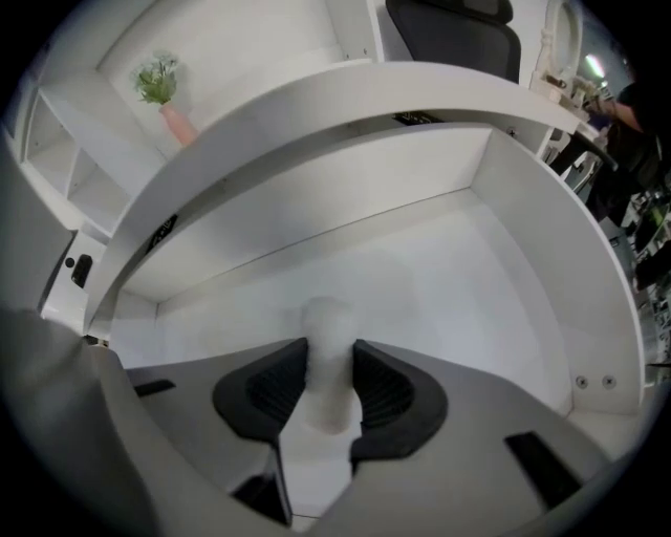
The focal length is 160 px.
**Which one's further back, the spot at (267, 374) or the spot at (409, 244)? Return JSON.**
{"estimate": "spot at (409, 244)"}

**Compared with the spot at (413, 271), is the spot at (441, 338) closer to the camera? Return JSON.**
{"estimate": true}

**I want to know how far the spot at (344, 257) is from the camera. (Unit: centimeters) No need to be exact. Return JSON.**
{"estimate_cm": 14}

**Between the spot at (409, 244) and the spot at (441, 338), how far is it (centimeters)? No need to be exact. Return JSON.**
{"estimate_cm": 8}

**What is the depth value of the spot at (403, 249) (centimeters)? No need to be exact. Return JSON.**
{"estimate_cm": 13}

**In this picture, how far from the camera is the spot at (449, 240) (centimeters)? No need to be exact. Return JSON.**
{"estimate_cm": 12}

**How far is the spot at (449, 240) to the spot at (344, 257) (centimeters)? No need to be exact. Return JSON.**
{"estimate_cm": 10}

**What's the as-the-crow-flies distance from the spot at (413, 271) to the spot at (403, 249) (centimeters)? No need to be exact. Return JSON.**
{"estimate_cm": 2}

